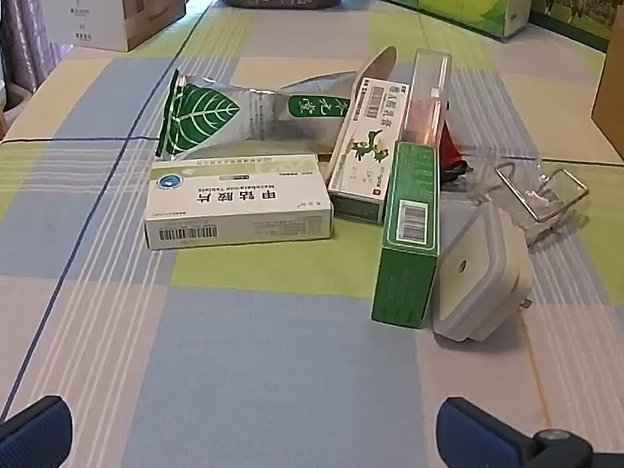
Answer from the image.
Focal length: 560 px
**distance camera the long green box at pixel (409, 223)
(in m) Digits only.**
0.293

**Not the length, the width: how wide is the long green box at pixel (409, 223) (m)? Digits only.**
0.030

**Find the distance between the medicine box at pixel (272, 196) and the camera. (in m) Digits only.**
0.365

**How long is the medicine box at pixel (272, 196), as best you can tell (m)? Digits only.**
0.119

